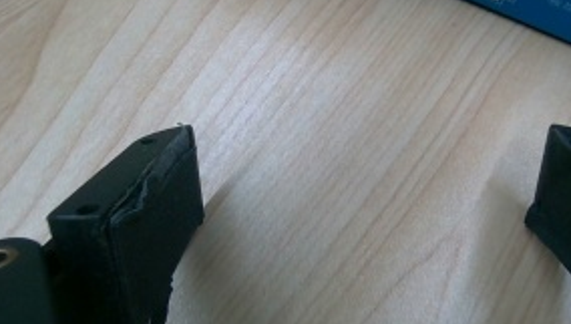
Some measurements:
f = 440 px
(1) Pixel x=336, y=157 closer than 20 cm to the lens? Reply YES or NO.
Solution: YES
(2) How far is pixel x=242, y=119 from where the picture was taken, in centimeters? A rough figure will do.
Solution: 11 cm
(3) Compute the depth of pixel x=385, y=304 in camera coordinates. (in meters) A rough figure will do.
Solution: 0.09 m
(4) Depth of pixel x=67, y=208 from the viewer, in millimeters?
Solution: 65 mm
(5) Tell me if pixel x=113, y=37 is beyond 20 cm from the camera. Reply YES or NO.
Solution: NO
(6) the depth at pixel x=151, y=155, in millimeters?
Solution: 78 mm
